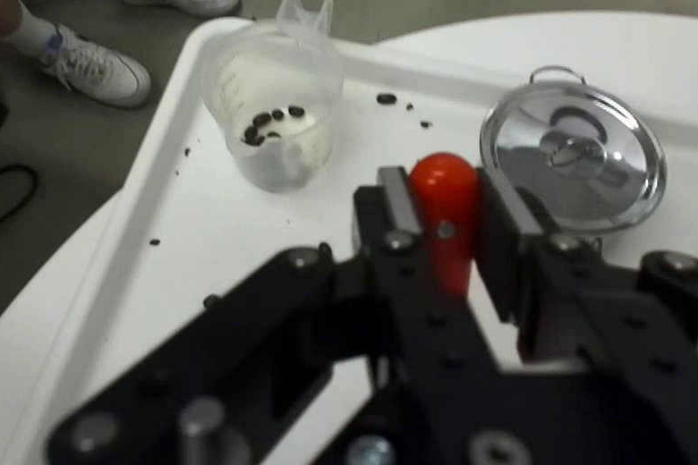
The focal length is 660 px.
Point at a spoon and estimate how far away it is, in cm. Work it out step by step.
Position in the image: (445, 179)
Edge pixels: (436, 152), (468, 280)
Apparent size = sqrt((468 - 436)**2 + (280 - 152)**2) = 132 px
Real size ~ 3.5 cm
Depth = focal length * real size / apparent size = 660 * 3.5 / 132 = 17.5 cm
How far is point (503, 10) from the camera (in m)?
1.455
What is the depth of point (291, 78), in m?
0.397
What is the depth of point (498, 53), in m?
0.486
